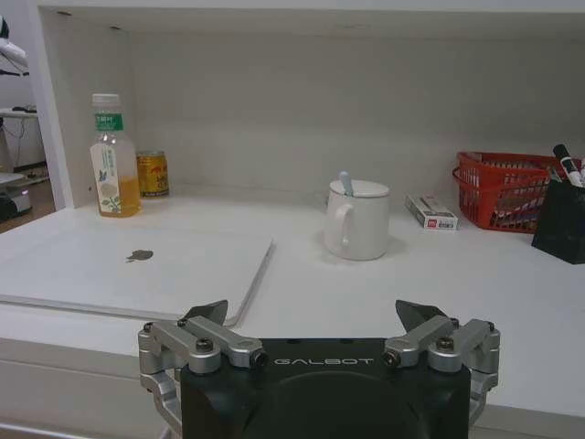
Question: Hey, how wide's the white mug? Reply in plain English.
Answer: Close to 3.4 inches.

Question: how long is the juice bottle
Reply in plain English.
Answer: Roughly 8.0 inches.

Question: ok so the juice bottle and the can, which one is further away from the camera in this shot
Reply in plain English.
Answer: The can, it's more distant.

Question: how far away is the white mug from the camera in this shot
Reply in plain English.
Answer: The camera is 18.9 inches from the white mug.

